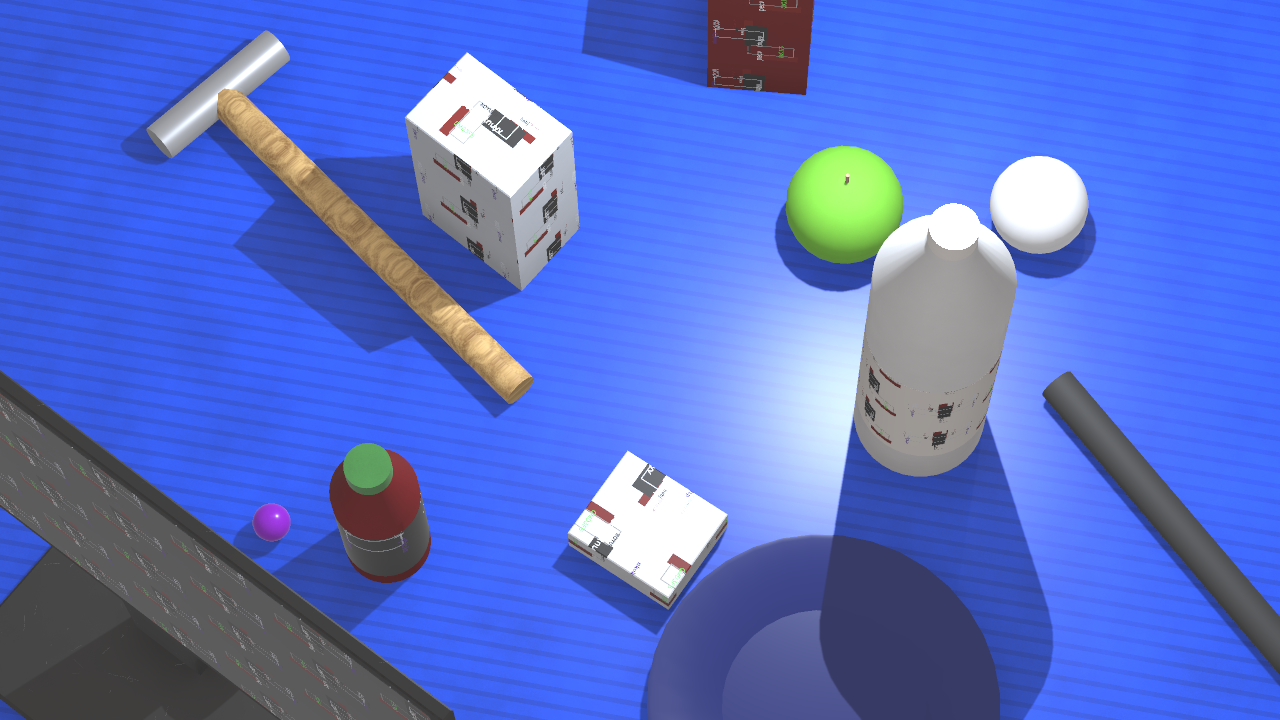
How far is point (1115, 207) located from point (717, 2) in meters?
0.32

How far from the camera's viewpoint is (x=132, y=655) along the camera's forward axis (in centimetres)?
209.5

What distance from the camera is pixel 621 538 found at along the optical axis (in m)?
2.10

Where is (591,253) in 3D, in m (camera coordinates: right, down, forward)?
(-0.033, -0.074, 2.208)

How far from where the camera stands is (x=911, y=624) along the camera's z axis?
82.54 inches

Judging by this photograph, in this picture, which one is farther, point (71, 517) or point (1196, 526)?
point (1196, 526)

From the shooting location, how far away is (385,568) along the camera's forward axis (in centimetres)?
209.3

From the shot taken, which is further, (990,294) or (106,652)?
(106,652)

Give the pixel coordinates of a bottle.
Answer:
(933,341)

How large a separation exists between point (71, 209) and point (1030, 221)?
66.3 cm

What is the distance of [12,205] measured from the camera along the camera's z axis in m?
2.23

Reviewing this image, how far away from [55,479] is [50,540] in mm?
210

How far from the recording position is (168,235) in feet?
7.28

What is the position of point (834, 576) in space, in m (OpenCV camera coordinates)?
(0.128, 0.143, 2.107)

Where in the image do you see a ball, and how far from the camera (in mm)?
(1039,204), 2147 mm

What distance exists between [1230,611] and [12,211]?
0.88 m

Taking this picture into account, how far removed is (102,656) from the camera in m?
2.10

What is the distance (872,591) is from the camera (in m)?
2.10

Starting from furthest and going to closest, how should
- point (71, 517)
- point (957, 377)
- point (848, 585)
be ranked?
1. point (848, 585)
2. point (957, 377)
3. point (71, 517)
